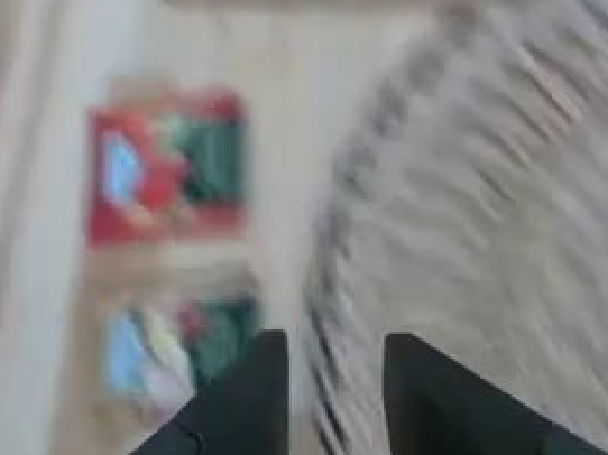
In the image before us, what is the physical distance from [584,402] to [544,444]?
0.214m

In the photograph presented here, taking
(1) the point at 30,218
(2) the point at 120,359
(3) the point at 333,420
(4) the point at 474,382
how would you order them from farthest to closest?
(1) the point at 30,218, (2) the point at 120,359, (3) the point at 333,420, (4) the point at 474,382

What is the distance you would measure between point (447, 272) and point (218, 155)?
0.113 meters

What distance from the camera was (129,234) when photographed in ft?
1.063

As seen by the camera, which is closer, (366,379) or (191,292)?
(366,379)

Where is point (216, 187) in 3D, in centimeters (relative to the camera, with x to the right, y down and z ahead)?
(-3.9, -1.8, 32.1)

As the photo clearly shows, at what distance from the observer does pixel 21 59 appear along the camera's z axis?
0.366m

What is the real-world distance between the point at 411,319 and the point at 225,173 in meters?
0.104

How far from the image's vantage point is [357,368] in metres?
0.285

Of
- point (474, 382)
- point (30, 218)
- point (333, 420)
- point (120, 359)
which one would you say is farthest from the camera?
point (30, 218)

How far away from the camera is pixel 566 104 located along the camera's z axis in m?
0.299

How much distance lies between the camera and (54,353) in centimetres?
31.5

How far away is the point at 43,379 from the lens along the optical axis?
313 millimetres

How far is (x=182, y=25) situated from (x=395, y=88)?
11.1 centimetres

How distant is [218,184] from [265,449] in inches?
10.04

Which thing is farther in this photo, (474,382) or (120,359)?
(120,359)

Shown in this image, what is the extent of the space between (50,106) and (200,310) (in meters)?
0.134

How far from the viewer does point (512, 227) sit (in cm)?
28.8

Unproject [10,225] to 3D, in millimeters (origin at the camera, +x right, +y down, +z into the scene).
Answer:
(-140, -1, 339)

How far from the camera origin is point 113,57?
0.355m

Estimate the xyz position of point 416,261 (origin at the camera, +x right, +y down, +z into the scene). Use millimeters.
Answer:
(44, 13, 292)

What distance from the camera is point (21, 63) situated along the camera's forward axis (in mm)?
365
